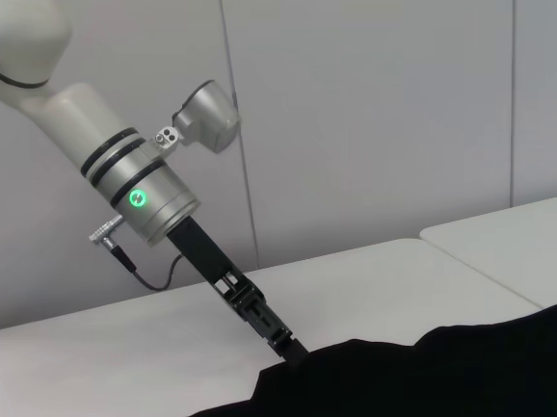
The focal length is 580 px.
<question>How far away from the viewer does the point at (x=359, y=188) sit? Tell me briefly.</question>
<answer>In this image, the depth of the point at (x=359, y=188) is roughly 80.9 cm.</answer>
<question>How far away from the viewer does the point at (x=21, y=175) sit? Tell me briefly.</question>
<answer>In this image, the depth of the point at (x=21, y=175) is roughly 71.0 cm.</answer>
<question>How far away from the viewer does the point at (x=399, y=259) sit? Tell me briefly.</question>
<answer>In this image, the depth of the point at (x=399, y=259) is roughly 72.1 cm.</answer>
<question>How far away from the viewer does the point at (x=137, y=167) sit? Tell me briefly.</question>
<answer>In this image, the depth of the point at (x=137, y=167) is roughly 43.9 cm.</answer>
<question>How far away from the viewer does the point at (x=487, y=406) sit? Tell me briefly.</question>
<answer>In this image, the depth of the point at (x=487, y=406) is roughly 43.7 cm.</answer>
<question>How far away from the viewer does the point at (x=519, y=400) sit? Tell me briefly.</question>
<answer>In this image, the depth of the point at (x=519, y=400) is roughly 44.0 cm.</answer>
